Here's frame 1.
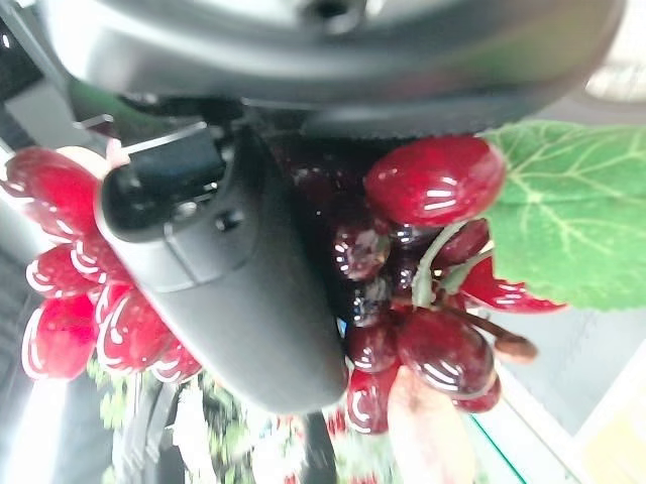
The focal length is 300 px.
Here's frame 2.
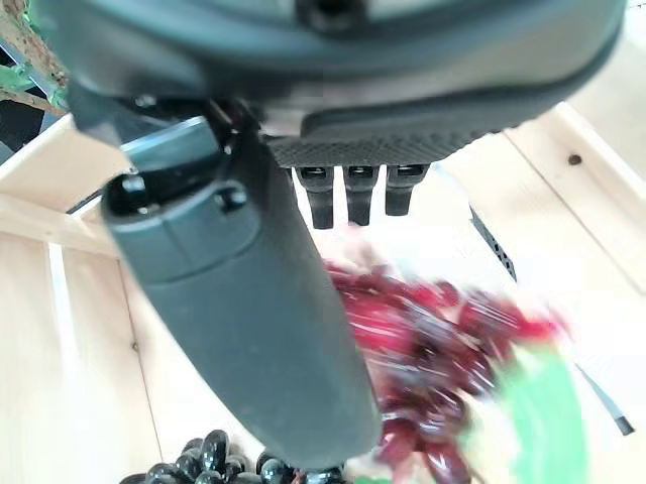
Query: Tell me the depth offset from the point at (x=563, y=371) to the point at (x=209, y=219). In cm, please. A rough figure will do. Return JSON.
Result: {"result_cm": -12}
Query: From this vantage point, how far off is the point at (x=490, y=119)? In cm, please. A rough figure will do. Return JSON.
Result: {"result_cm": 6}
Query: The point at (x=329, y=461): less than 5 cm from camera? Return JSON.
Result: {"result": false}
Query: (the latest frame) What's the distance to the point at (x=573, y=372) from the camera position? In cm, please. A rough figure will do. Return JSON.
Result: {"result_cm": 17}
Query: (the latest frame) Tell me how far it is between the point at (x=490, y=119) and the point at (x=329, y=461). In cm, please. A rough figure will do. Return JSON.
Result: {"result_cm": 9}
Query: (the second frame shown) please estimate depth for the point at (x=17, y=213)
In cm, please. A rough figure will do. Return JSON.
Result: {"result_cm": 24}
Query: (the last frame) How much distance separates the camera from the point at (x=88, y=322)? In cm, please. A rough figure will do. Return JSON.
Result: {"result_cm": 26}
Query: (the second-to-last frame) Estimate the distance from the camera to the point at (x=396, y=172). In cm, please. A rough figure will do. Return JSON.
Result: {"result_cm": 7}
